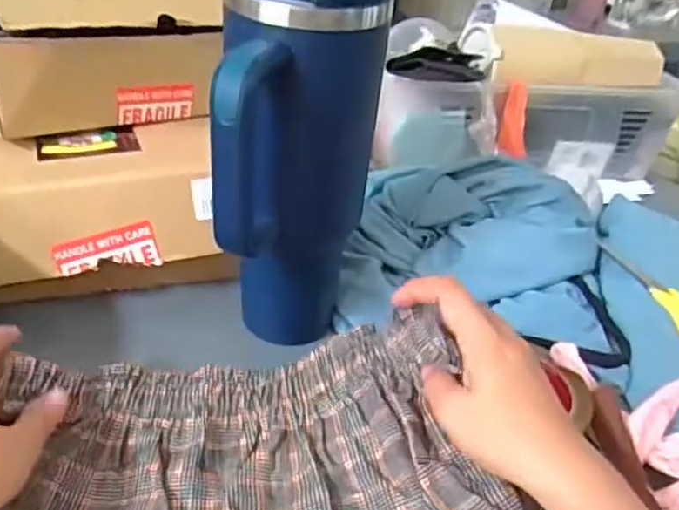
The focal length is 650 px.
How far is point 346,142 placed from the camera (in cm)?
43.7

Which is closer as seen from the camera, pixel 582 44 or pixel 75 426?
pixel 75 426

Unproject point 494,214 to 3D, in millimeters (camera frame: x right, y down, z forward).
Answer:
(134, -32, 575)

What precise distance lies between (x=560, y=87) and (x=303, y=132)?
408 millimetres

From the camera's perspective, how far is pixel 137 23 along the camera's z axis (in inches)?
20.76

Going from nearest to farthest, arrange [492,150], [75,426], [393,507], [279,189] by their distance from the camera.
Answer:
[393,507], [75,426], [279,189], [492,150]

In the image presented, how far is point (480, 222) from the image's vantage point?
0.568 m

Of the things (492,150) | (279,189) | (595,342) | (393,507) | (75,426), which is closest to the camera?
(393,507)

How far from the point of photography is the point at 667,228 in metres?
0.618

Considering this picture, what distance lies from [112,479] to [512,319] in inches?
11.83

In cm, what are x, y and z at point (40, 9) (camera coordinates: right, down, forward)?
(-21.3, -17.0, 48.5)

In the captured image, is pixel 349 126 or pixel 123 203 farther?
pixel 123 203

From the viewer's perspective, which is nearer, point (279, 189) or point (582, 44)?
point (279, 189)

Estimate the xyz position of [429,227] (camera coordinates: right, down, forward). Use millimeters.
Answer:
(78, -21, 578)

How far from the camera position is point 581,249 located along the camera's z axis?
0.560 meters

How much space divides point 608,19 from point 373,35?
1237 millimetres

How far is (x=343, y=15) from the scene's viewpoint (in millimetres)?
394

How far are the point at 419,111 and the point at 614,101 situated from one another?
0.212 metres

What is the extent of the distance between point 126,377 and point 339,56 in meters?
0.234

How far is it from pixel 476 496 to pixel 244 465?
132 mm

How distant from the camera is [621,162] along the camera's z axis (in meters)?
0.786

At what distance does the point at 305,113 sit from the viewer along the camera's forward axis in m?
0.405

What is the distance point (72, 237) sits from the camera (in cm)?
48.5
